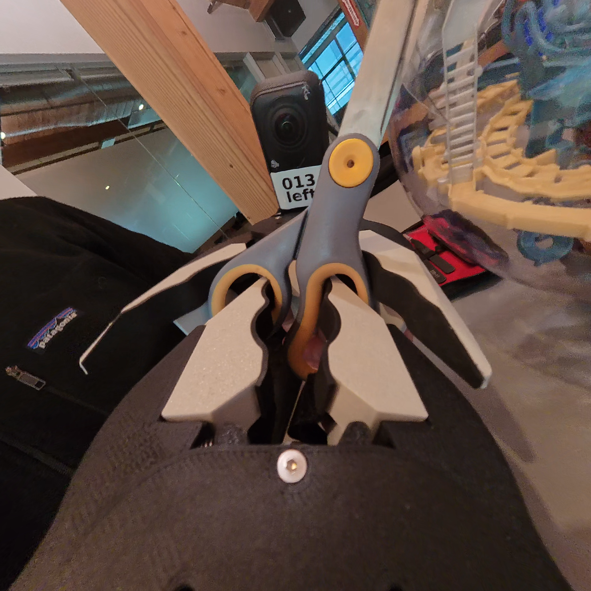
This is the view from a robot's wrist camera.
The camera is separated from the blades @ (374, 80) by 8.6 cm.
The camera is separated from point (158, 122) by 355.5 cm.
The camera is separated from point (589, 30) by 6.8 cm.
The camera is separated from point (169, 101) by 68.7 cm.
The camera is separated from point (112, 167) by 241.2 cm.
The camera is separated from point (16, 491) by 18.6 cm.
